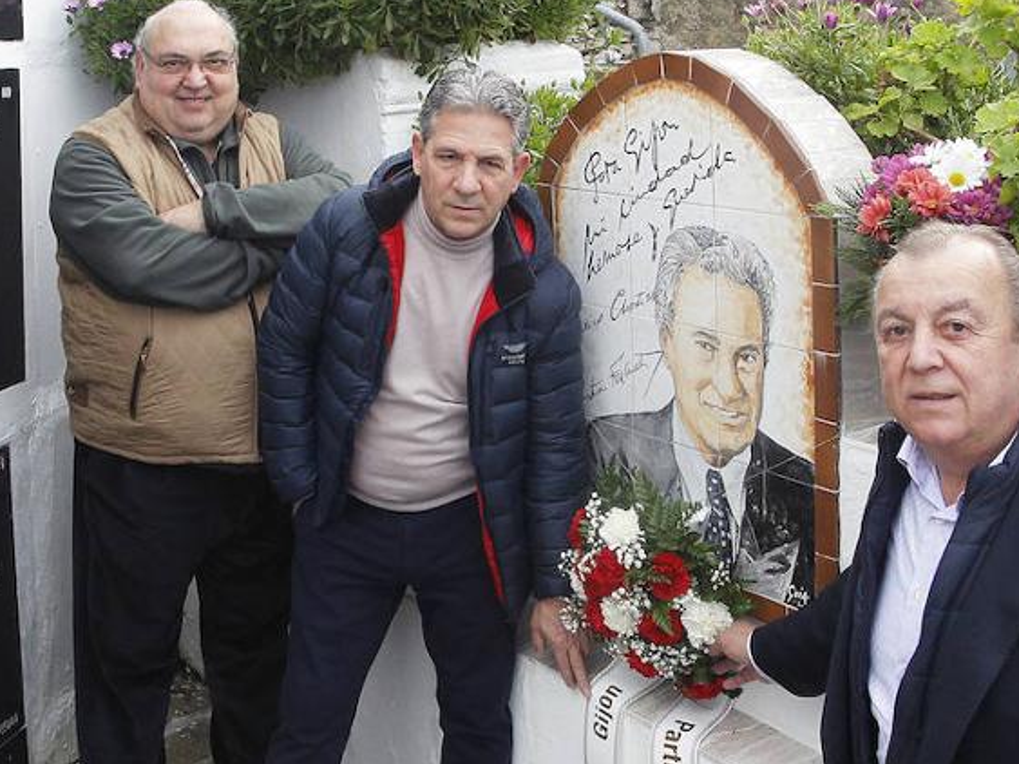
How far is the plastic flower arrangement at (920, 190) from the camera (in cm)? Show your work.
Edges: (849, 217), (1000, 182)
Physical size ~ 25.4 cm
Size in the image = sqrt((1000 - 849)**2 + (217 - 182)**2) = 155 px
Focal length ~ 1790 px
Distance from the camera = focal length * physical size / size in the image = 1790 * 25.4 / 155 = 293.3 cm
